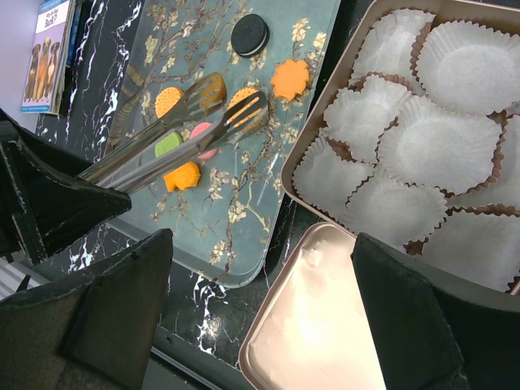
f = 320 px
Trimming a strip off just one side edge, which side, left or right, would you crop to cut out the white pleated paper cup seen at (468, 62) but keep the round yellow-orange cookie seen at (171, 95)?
Right.
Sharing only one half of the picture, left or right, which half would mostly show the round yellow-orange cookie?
Left.
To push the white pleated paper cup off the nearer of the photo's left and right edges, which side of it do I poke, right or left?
Left.
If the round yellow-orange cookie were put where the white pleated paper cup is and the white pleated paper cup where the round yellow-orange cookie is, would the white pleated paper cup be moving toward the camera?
No.
